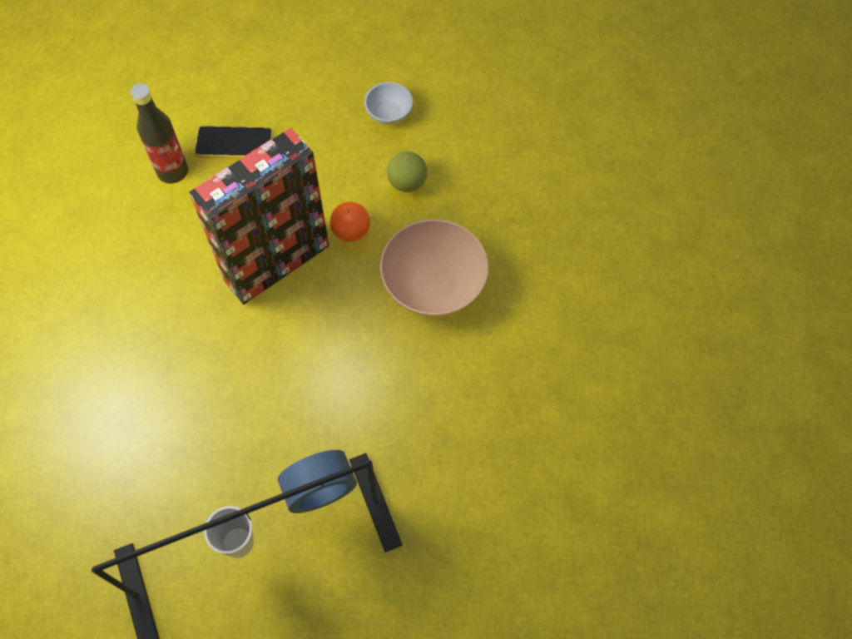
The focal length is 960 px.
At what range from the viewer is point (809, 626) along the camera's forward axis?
1.456 meters

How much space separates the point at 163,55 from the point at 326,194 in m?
0.468

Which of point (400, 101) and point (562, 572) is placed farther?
point (400, 101)

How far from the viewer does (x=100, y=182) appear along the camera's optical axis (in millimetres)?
1787

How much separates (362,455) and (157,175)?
0.663 metres

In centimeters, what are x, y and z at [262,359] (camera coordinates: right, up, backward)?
(-27.8, -6.7, -163.8)

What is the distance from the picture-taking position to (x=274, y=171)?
145.2 cm

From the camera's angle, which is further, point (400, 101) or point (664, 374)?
point (400, 101)

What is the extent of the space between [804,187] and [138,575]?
1345 millimetres

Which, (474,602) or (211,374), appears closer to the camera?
(474,602)

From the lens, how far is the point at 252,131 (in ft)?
5.998

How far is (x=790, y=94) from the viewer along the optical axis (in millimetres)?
1883

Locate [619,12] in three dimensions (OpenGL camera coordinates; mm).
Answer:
(395, 626, -1969)

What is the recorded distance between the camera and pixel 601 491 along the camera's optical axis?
1543mm

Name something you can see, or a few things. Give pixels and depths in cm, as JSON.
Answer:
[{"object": "bowl", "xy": [433, 267], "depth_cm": 171.0}]

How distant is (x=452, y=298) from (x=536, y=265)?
0.165m

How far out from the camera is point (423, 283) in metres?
1.697

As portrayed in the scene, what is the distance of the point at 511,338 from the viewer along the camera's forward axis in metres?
1.657
